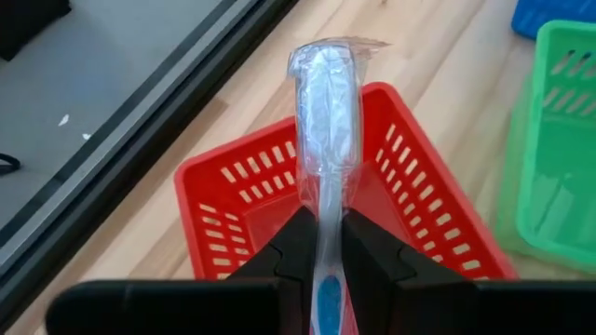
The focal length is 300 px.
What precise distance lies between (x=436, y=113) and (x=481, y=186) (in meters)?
0.055

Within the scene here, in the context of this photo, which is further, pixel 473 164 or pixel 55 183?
pixel 55 183

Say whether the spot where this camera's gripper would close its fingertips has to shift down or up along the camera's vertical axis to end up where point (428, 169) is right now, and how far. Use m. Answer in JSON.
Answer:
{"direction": "up", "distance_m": 0.019}

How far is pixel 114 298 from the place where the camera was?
3.5 cm

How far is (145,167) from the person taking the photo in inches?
8.25

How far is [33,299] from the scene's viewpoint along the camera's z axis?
0.612 feet

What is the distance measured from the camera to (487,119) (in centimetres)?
19.0

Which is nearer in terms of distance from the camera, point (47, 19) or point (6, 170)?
point (6, 170)

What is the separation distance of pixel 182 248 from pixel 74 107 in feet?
5.162

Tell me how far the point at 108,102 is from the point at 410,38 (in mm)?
1502

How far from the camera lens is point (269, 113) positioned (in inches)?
8.51

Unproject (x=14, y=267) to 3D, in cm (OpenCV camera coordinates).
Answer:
(-17.3, 5.9, 18.1)

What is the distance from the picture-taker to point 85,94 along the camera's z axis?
1.400 metres

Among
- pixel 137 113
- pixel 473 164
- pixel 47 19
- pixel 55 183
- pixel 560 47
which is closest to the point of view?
pixel 560 47

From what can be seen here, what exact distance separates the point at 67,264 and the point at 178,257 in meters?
0.077

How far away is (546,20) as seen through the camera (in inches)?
7.12

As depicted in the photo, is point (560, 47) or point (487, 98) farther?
point (487, 98)

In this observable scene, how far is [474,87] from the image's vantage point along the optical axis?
20.0cm

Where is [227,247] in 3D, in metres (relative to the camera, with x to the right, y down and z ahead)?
(-0.037, 0.039, 0.152)

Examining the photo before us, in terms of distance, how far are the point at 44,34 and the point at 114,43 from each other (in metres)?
0.446

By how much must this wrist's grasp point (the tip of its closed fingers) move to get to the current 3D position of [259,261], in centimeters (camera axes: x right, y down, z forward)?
(-1.9, 0.1, -4.2)

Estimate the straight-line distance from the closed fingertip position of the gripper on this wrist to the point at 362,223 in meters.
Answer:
0.023

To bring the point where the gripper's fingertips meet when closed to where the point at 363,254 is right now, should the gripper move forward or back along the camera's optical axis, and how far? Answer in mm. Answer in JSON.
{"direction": "back", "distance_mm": 35}

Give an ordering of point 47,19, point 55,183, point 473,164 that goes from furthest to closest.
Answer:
point 47,19 → point 55,183 → point 473,164

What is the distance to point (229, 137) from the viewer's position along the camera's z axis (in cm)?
21.3

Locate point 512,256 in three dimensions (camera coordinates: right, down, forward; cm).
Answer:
(11.3, 4.6, 15.9)

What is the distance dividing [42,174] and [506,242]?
1639 millimetres
